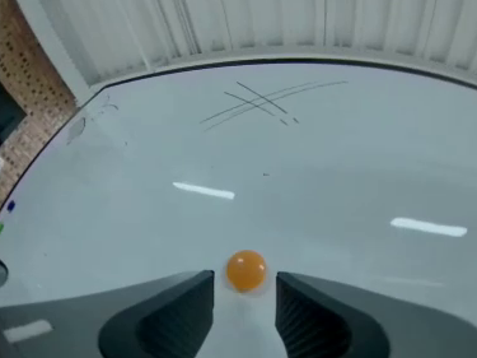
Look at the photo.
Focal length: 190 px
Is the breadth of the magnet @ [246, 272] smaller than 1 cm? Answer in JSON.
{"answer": false}
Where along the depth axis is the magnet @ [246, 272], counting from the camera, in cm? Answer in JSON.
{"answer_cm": 13.1}
